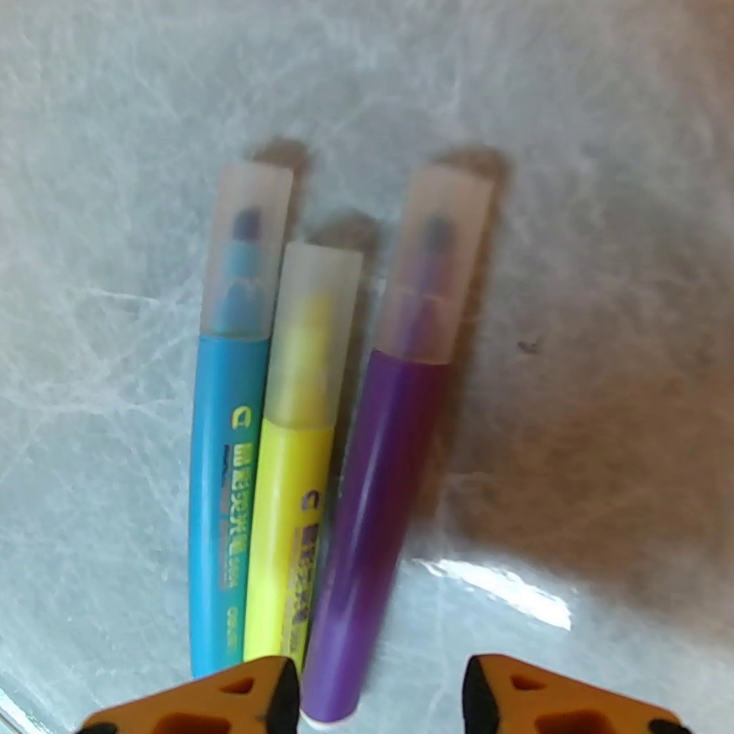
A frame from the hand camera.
Input: Would the blue pen at (254, 194) survive a crop that discards the right half of the image?
A) yes
B) no
Output: A) yes
Input: In the camera image, is it false that the blue pen at (254, 194) isn't on the purple pen at (448, 203)'s right?
A) yes
B) no
Output: B) no
Input: Which direction, as seen by the camera, would carry the yellow pen at (317, 286) away from the purple pen at (448, 203) rather than toward it: right or left?
A) right
B) left
Output: B) left
